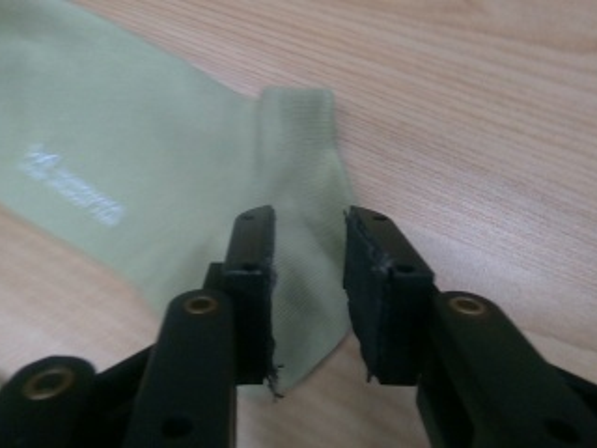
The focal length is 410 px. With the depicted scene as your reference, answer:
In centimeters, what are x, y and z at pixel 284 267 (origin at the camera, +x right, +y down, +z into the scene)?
(-0.4, 1.2, 10.7)

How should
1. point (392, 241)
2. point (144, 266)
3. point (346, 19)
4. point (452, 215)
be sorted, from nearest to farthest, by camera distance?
point (392, 241) → point (144, 266) → point (452, 215) → point (346, 19)

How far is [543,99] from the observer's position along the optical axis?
0.499 ft

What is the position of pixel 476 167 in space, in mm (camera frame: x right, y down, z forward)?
(61, -20, 144)

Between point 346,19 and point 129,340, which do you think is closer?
point 129,340

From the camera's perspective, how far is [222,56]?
0.501ft

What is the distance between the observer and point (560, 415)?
2.00 inches

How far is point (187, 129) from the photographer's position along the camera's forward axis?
0.142m

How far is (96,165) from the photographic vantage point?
0.137 metres

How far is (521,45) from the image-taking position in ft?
0.519

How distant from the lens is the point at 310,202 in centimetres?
11.1

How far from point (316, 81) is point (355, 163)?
3.5cm

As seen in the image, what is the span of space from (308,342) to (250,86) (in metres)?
0.095

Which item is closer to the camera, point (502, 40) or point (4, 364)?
point (4, 364)

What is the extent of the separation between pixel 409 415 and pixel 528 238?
0.069m

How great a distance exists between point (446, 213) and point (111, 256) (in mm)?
112

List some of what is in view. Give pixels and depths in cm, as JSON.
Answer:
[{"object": "ribbed cuff", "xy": [295, 140], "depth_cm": 11.8}]

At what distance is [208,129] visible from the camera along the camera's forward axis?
0.452ft
